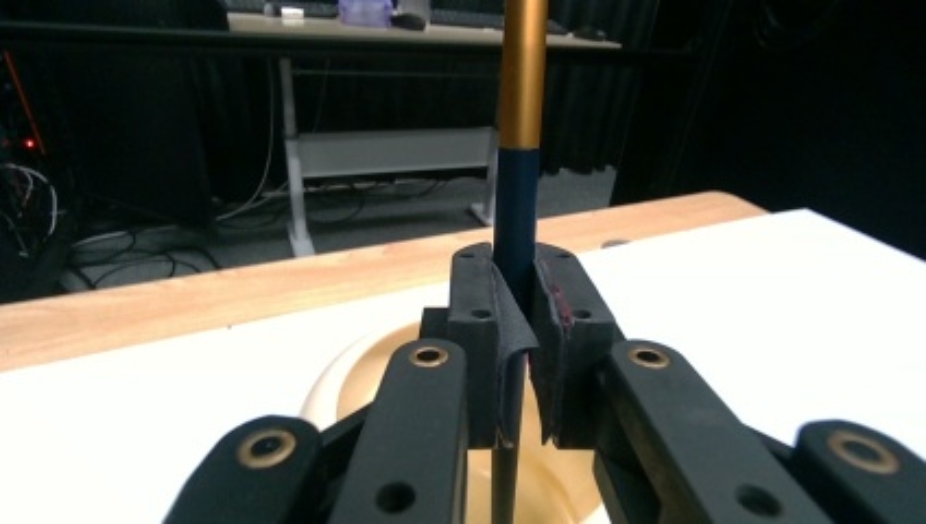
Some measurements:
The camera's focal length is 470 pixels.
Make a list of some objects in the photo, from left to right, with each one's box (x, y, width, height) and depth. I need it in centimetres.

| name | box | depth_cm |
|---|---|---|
| white desk | [0, 212, 926, 312] | 35.1 |
| white desk | [229, 13, 391, 242] | 176.4 |

